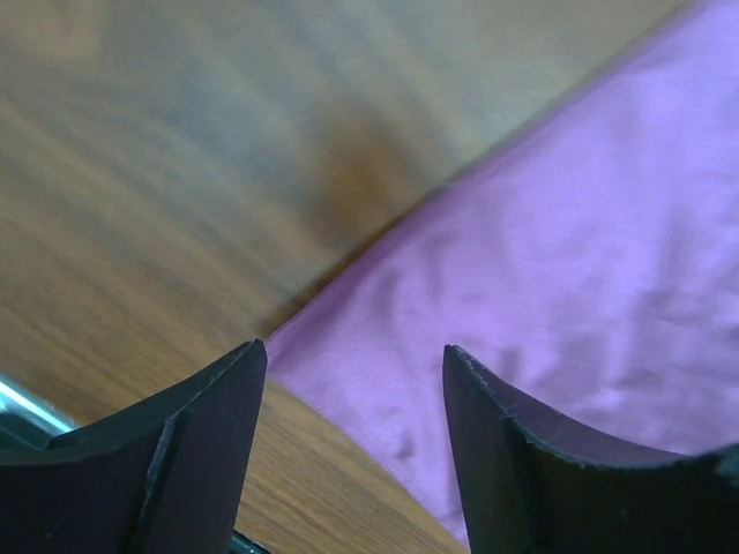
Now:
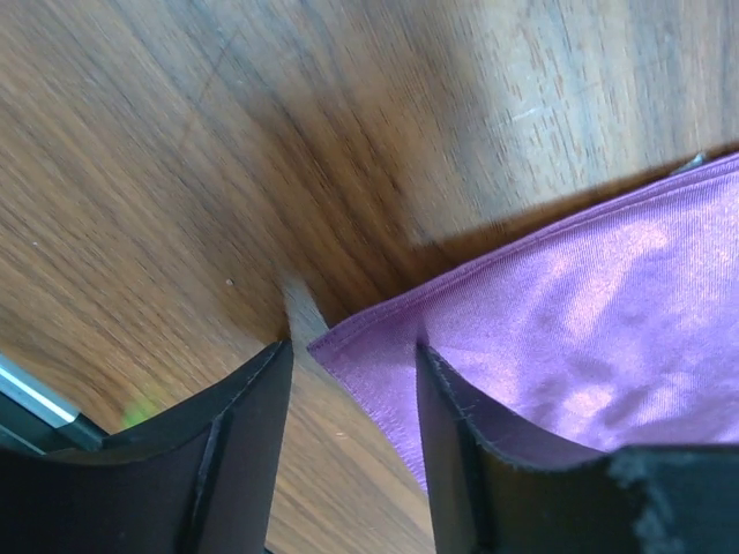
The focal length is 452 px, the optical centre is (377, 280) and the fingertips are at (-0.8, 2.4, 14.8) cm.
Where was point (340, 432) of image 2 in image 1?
[311, 438]
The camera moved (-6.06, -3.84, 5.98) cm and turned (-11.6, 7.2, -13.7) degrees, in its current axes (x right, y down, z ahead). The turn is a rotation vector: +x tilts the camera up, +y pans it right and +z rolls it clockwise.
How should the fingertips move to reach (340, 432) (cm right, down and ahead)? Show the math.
In image 1: (311, 438)
Lens distortion: small
With the camera's turn undone = (311, 438) rotated by (11.6, -7.2, 13.7) degrees = (232, 319)
Shift in y = 319 - 432 = -113 px
Pixels from centre = 319 - 280 = 39 px
Depth = (focal length * move down - pixels from centre * move ahead) / shift = (452 * (-3.84) - 39 * 5.98) / (-113) = (-1735.68 - 233.22) / (-113) = -1968.9 / (-113) = 17.4 cm
Right of the camera = (x - centre x) * depth / focal length = (340 - 377) * 17.4 / 452 = -1.4 cm
Down from the camera = (y - centre y) * depth / focal length = (432 - 280) * 17.4 / 452 = 5.9 cm
Offset = (right, down, depth) - fingertips = (-1.4, 5.9, 17.4) - (-0.8, 2.4, 14.8) = (-0.6, 3.5, 2.6) cm
Would the fingertips close on that exact spot? no
